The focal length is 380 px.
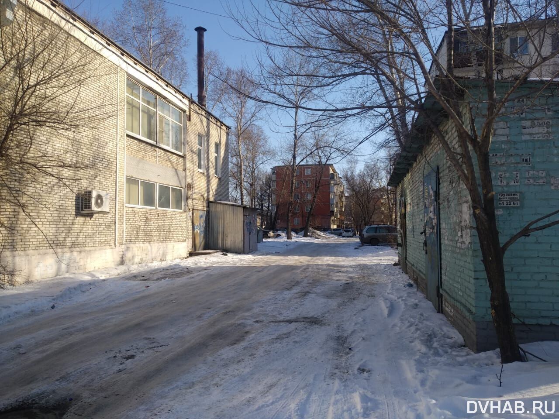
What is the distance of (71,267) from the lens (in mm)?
11625

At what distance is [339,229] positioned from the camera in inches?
2837

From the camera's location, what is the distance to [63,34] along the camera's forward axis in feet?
36.6

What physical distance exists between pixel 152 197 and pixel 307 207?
61989 mm

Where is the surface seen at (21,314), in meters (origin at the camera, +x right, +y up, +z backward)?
(-4.97, -2.02, -7.41)

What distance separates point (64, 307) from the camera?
26.7 ft

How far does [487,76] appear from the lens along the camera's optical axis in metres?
4.38

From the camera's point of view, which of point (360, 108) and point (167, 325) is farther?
point (167, 325)

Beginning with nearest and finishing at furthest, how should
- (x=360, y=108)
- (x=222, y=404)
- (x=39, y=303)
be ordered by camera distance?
(x=222, y=404)
(x=360, y=108)
(x=39, y=303)

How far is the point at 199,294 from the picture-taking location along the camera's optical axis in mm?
9414

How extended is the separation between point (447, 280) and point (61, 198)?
35.0ft

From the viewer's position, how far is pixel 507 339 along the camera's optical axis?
425 cm

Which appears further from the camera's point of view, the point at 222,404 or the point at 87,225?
the point at 87,225

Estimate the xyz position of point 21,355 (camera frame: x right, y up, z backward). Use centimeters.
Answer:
(-345, -194, -514)

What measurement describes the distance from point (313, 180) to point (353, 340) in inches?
2271

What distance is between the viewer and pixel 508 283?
4.93 meters

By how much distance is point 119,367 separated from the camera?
4.63m

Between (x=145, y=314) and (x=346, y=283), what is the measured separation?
5990mm

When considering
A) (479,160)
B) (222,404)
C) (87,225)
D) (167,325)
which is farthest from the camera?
(87,225)

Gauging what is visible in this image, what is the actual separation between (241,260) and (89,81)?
9.51 meters

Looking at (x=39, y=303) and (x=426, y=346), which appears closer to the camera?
(x=426, y=346)

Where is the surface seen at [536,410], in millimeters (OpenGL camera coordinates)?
(2080, -1627, -3121)

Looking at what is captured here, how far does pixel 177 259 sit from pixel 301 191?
45.0 m
